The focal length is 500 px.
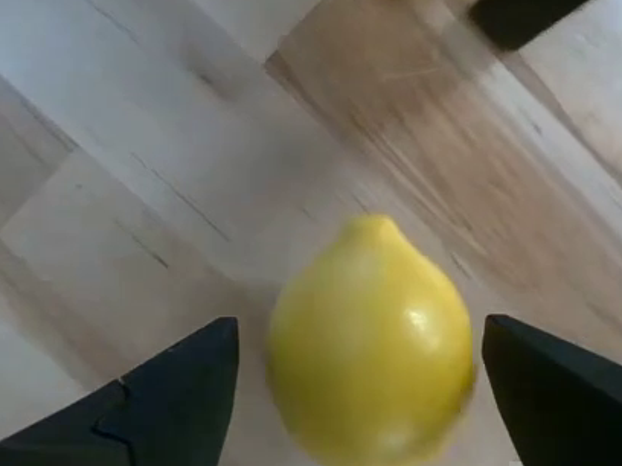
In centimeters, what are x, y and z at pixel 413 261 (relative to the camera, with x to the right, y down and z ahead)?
(2.1, 0.6, 9.9)

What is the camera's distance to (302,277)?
0.339 feet

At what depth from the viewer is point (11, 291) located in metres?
0.121

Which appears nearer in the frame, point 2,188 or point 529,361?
point 529,361

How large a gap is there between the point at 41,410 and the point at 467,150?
4.96 inches

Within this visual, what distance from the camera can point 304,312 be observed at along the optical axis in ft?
0.323

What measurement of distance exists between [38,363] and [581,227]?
0.144m

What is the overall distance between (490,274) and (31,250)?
116mm

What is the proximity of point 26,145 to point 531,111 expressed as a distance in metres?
0.127

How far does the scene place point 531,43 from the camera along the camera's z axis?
0.129 meters

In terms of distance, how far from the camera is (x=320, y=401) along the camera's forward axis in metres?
0.095

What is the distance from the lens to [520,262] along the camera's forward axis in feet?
0.426

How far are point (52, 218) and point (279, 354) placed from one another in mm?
66

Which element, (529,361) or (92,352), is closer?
(529,361)

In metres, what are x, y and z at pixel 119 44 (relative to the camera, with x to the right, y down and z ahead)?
(-0.046, -0.045, 0.122)

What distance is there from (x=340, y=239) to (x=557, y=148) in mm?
69

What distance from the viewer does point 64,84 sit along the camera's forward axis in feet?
0.398

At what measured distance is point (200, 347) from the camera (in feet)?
0.283

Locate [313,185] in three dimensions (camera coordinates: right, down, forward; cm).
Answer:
(0.1, -1.2, 12.6)

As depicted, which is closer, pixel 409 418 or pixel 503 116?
pixel 409 418

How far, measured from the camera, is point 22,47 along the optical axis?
0.121 m
